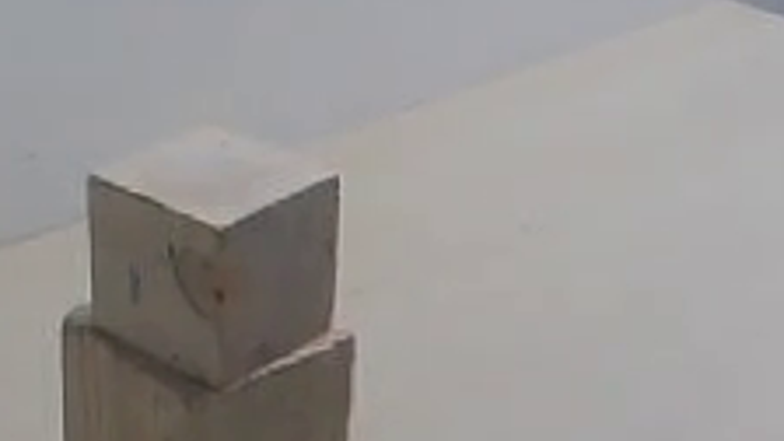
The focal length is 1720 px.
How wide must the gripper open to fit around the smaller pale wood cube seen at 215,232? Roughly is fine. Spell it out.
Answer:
Five centimetres
